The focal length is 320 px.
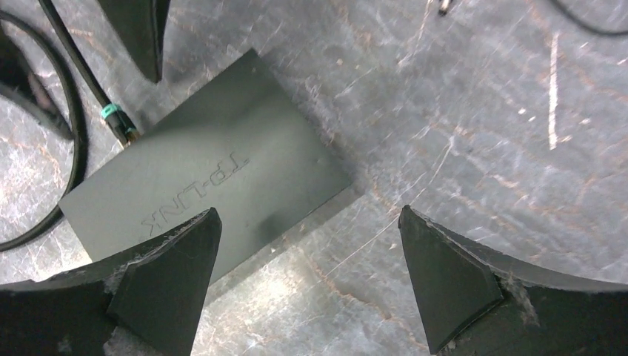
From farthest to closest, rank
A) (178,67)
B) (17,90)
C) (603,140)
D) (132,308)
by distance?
(178,67) → (603,140) → (17,90) → (132,308)

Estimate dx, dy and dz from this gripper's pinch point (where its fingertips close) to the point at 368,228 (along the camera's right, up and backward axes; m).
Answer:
(0.037, -0.014, -0.051)

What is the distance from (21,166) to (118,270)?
233 mm

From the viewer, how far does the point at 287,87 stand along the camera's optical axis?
21.1 cm

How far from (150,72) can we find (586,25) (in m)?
0.27

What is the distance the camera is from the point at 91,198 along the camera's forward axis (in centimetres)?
19.8

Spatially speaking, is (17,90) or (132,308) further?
(17,90)

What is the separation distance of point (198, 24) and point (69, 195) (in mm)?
141

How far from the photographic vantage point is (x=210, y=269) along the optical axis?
0.445 ft

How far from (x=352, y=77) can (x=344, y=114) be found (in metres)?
0.02

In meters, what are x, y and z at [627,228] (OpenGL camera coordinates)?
(0.180, -0.028, -0.181)

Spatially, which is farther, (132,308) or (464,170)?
(464,170)

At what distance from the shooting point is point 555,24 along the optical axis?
191mm

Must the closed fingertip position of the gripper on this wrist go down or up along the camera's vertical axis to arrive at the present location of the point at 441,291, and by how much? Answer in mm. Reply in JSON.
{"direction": "down", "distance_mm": 20}

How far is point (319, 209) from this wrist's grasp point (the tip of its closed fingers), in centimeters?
5.6

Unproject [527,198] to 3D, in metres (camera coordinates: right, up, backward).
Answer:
(0.128, -0.011, -0.189)

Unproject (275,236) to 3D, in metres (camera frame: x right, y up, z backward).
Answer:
(-0.021, -0.033, -0.185)

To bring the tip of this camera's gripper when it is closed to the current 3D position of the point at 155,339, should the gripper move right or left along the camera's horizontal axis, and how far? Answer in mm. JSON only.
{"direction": "left", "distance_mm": 42}

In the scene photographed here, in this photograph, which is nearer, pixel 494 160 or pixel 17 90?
pixel 17 90

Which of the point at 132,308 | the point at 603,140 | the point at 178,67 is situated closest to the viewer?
the point at 132,308

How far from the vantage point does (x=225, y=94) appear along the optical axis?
190 mm

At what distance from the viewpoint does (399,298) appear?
196 mm

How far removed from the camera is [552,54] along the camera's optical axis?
0.624ft

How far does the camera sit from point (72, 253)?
0.745 feet

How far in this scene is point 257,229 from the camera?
7.29 inches

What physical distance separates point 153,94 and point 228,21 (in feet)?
0.24

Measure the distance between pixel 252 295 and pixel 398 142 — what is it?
136 millimetres
